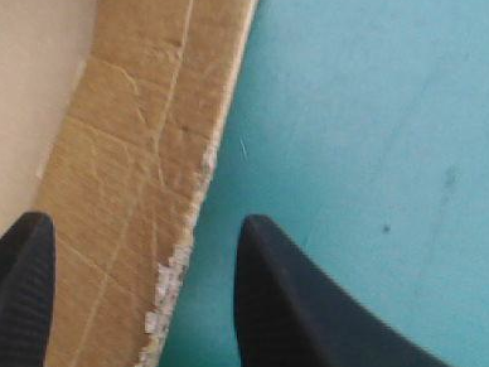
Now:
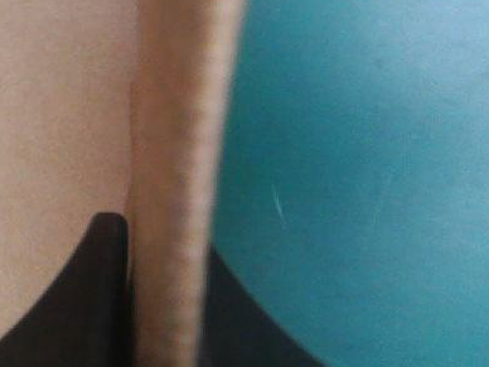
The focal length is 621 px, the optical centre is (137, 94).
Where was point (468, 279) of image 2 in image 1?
[342, 179]
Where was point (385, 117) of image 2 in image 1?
[296, 101]
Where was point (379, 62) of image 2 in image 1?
[291, 75]
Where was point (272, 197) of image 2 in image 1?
[246, 144]
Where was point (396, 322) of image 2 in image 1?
[310, 207]
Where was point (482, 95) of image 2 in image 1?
[337, 88]
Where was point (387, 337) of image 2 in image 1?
[307, 216]
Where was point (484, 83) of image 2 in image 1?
[337, 82]
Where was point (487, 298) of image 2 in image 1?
[352, 189]
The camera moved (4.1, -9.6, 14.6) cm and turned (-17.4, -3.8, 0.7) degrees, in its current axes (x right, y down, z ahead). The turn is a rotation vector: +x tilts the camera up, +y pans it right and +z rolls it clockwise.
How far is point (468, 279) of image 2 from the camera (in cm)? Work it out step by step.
In image 1: (342, 179)
Lens distortion: small
Without the rotation = (342, 179) rotated by (17.4, 3.8, -0.7) degrees = (390, -14)
Parallax in y = -14 - 279 = -293 px
Pixels from centre = -14 - 94 = -108 px
Depth = (focal length · move down - pixels from centre · move ahead) / parallax = (621 · (-9.6) - (-108) · 14.6) / (-293) = (-5961.6 - (-1576.8)) / (-293) = -4384.8 / (-293) = 15.0 cm
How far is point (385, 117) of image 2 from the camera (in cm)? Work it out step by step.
In image 1: (296, 101)
Lens distortion: small
Without the rotation = (296, 101) rotated by (17.4, 3.8, -0.7) degrees = (348, -97)
Parallax in y = -97 - 117 = -214 px
Pixels from centre = -97 - 94 = -191 px
Depth = (focal length · move down - pixels from centre · move ahead) / parallax = (621 · (-9.6) - (-191) · 14.6) / (-214) = (-5961.6 - (-2788.6)) / (-214) = -3173 / (-214) = 14.8 cm
